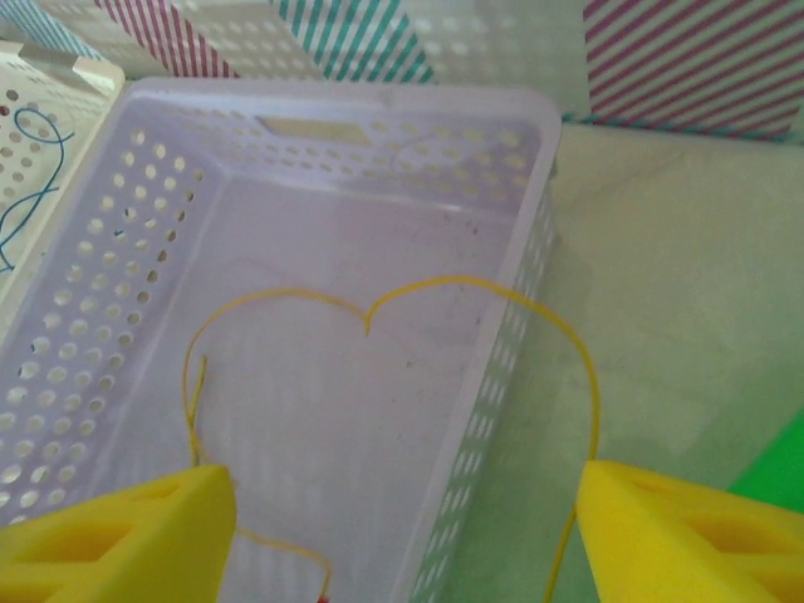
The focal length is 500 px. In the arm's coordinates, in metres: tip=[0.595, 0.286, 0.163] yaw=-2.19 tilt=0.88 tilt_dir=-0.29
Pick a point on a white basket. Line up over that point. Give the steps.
White basket: at (219, 191)
Going straight down, the gripper lands at: (519, 488)
Gap right in the picture ≈ -0.184 m
Gap up in the picture ≈ 0.191 m
Picture right, in the arm's axes = (cos(yaw), sin(yaw)) = (cos(-2.19), sin(-2.19)) = (-0.580, -0.814)
Picture up, in the arm's axes = (-sin(yaw), cos(yaw)) = (0.814, -0.580)
Move = gap right × picture right + gap up × picture up = -0.184 × (-0.580, -0.814) + 0.191 × (0.814, -0.580) = (0.262, 0.039) m
Target = tip + move = (0.595, 0.286) + (0.262, 0.039) = (0.857, 0.325) m
Distance to move = √(0.262² + 0.039²) = 0.265 m
Lined up to begin with (within 0.02 m)? 0.265 ≥ 0.02, so no
